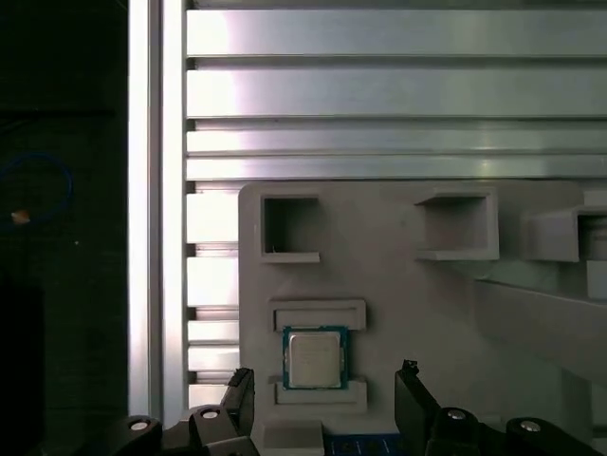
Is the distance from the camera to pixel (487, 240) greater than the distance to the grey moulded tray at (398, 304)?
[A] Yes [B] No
[B] No
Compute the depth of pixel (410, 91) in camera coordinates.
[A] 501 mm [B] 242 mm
[B] 242 mm
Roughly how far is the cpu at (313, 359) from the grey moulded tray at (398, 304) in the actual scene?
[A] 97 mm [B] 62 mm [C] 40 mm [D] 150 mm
[B] 62 mm
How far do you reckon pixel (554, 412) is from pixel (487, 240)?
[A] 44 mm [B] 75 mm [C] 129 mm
[C] 129 mm
